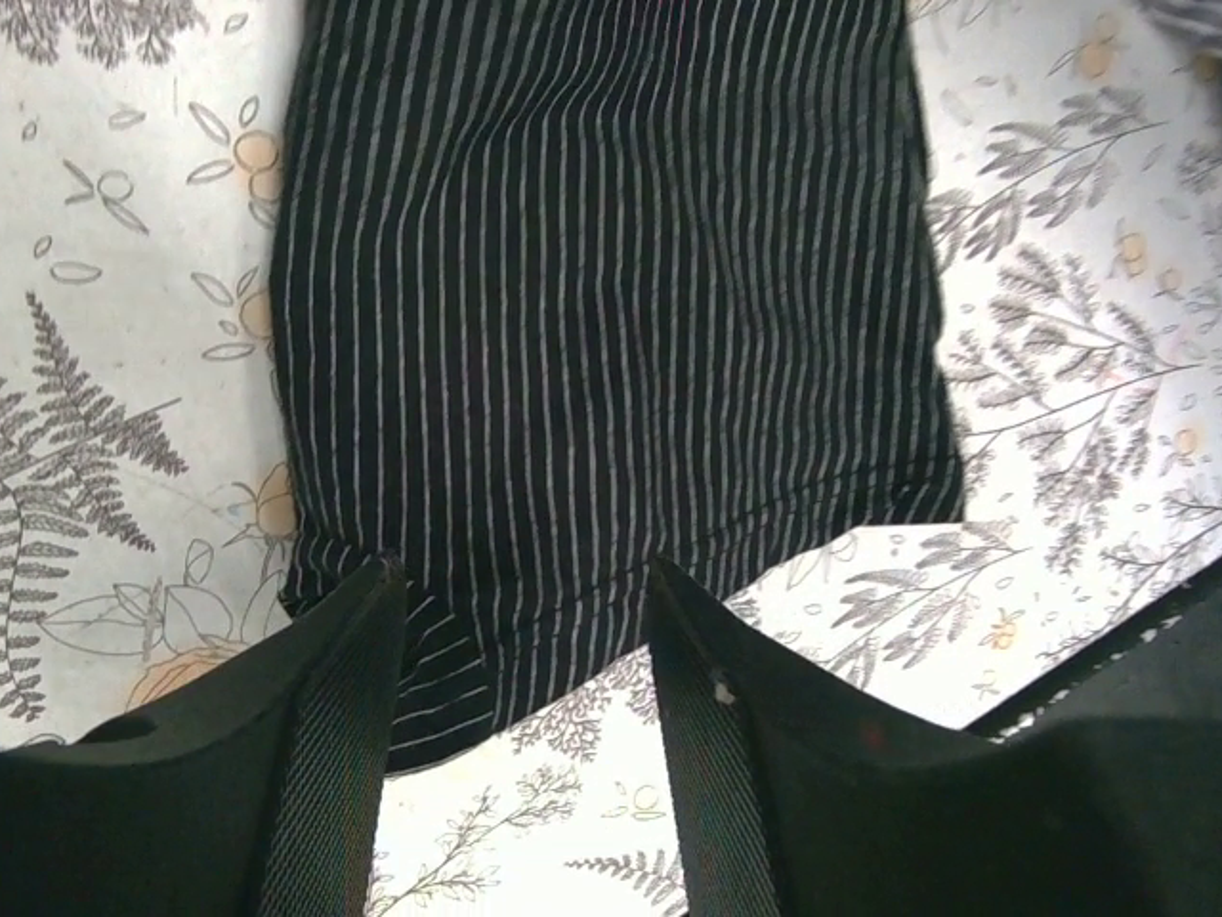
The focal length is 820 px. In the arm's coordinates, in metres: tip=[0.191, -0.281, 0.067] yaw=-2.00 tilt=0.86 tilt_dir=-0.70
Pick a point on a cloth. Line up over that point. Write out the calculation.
Cloth: at (606, 295)
Where the gripper would land: (462, 531)
Gap right in the image ≈ 0.037 m
Gap up in the image ≈ 0.060 m
Image right, in the arm's axes = (cos(yaw), sin(yaw)) = (cos(-2.00), sin(-2.00)) = (-0.416, -0.909)
Image up, in the arm's axes = (-sin(yaw), cos(yaw)) = (0.909, -0.416)
Move = gap right · image right + gap up · image up = 0.037 · (-0.416, -0.909) + 0.060 · (0.909, -0.416) = (0.039, -0.059) m
Target = tip + move = (0.191, -0.281) + (0.039, -0.059) = (0.230, -0.340) m
Distance to move = √(0.039² + (-0.059)²) = 0.071 m
Lined up already (within 0.02 m)? 0.071 ≥ 0.02, so no
